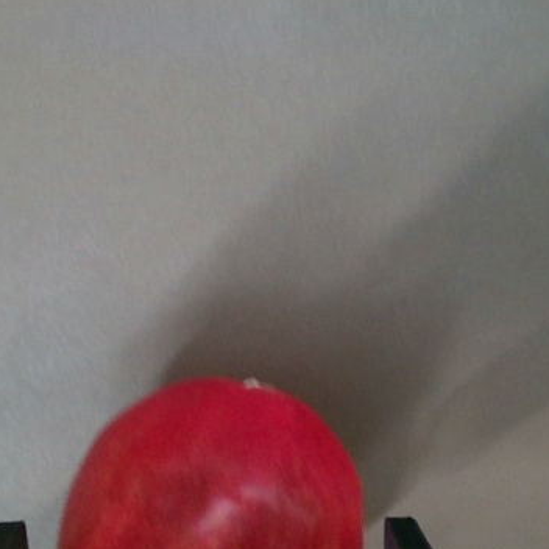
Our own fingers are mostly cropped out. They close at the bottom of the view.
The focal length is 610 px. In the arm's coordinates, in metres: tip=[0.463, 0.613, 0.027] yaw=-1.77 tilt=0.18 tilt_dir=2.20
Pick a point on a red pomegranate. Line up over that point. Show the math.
Red pomegranate: pixel (209, 524)
Going straight down, the gripper lands at: (207, 529)
Offset right in the picture ≈ 0.007 m
Offset up in the picture ≈ 0.024 m
Picture right, in the arm's axes = (cos(yaw), sin(yaw)) = (cos(-1.77), sin(-1.77)) = (-0.198, -0.980)
Picture up, in the arm's axes = (-sin(yaw), cos(yaw)) = (0.980, -0.198)
Move = offset right × picture right + offset up × picture up = 0.007 × (-0.198, -0.980) + 0.024 × (0.980, -0.198) = (0.022, -0.012) m
Target = tip + move = (0.463, 0.613) + (0.022, -0.012) = (0.485, 0.601) m
Length of the move = √(0.022² + (-0.012)²) = 0.025 m
Lined up before moving (within 0.02 m)? 0.025 ≥ 0.02, so no
